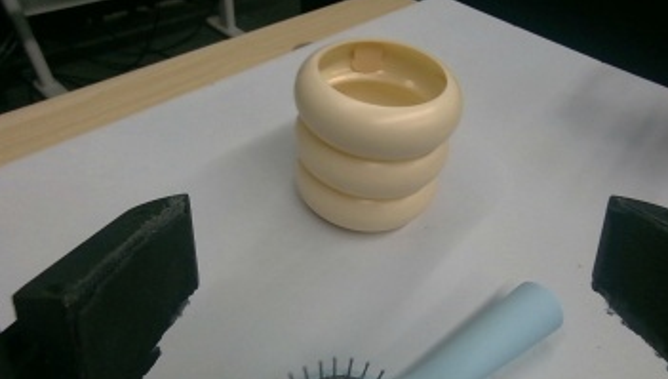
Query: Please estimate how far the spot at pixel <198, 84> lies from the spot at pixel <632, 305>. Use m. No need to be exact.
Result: 0.43
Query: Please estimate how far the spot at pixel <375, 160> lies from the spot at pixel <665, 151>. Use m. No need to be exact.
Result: 0.33
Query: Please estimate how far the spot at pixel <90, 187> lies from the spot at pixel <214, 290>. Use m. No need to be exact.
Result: 0.12
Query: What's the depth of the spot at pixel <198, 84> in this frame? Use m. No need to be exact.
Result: 0.43
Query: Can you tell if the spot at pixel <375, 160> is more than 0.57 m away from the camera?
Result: nope
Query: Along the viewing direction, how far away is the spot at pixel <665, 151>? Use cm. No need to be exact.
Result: 38
